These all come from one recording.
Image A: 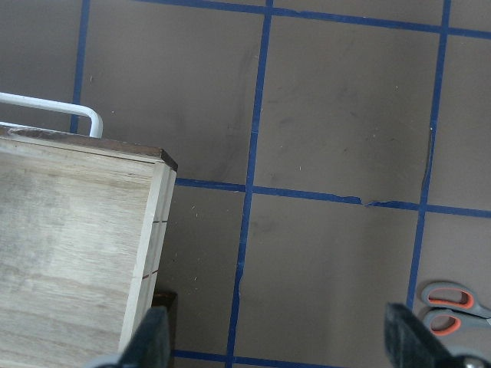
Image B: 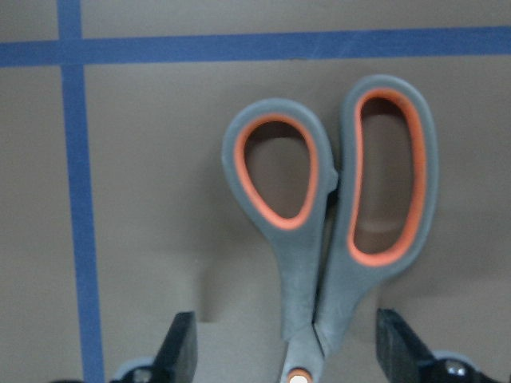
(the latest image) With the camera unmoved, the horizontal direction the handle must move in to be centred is left.
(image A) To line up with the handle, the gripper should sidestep left.
